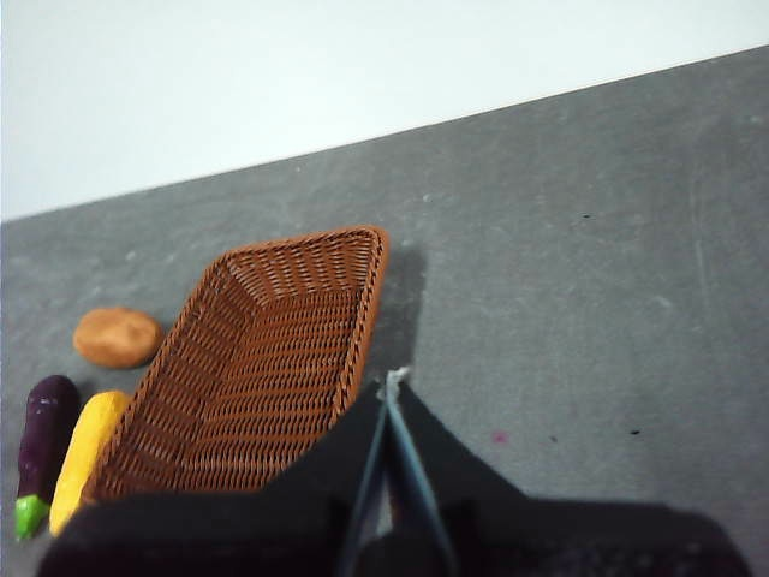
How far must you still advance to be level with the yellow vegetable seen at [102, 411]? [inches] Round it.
approximately 11 inches
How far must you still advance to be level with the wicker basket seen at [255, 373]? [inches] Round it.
approximately 12 inches
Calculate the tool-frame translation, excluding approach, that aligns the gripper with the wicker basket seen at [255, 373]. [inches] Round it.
left by 5 inches, down by 7 inches
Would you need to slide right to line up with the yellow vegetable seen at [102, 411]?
no
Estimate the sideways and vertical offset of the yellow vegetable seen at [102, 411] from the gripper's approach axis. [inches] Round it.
left by 10 inches, down by 8 inches
